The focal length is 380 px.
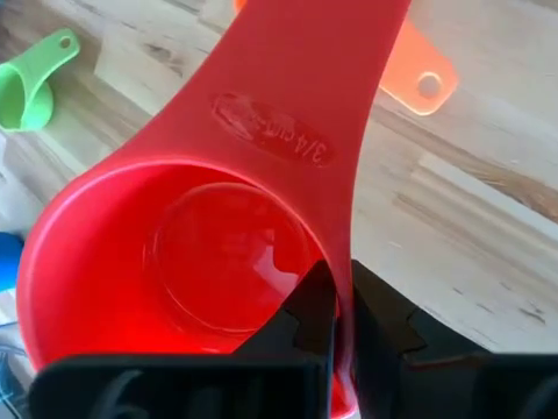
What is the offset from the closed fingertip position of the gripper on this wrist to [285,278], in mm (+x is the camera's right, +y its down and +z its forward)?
(-16, 4, 20)

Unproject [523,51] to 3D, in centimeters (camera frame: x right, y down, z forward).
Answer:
(13.5, -8.7, 19.7)

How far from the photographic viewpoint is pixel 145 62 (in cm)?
34.5

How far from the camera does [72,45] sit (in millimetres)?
362

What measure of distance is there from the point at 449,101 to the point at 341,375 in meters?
0.189

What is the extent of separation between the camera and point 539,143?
0.197 meters

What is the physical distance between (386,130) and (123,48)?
0.261m

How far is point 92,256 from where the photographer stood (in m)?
0.114

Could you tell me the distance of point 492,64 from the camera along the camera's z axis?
0.675 ft

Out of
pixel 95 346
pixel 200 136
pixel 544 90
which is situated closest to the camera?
pixel 200 136

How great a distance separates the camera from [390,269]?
0.809ft

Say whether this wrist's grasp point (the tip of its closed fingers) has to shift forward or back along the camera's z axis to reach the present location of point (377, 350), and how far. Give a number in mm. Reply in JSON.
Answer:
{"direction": "back", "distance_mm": 40}

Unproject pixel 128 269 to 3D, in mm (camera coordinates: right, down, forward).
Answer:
(-49, 19, 125)

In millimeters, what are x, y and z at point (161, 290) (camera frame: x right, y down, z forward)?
(-40, 28, 132)

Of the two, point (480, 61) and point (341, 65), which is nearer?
point (341, 65)

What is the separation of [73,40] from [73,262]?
1.096 feet

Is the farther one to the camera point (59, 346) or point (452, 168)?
point (452, 168)

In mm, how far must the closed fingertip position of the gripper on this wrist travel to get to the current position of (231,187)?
46

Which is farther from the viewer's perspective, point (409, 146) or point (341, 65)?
point (409, 146)

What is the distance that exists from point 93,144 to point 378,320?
391mm

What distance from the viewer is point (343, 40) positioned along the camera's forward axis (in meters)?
0.103

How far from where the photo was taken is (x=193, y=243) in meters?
0.131

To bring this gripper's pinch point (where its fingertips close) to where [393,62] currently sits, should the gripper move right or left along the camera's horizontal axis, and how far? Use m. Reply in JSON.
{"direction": "right", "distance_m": 0.040}

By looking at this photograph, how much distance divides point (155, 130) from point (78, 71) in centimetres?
36.6

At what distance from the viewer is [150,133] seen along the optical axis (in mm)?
93

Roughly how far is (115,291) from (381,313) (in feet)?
0.286

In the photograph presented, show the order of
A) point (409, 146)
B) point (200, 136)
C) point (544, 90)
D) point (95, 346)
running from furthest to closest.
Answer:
point (409, 146) > point (544, 90) > point (95, 346) > point (200, 136)
